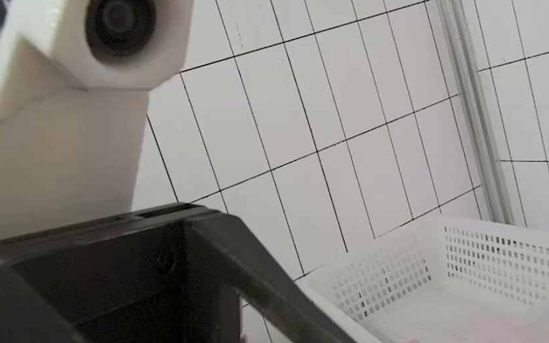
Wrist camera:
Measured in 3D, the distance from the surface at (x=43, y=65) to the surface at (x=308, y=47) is 622 mm.
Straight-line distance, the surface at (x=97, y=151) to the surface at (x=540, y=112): 721 mm.
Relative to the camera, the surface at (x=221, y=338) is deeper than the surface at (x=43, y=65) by 24 mm.
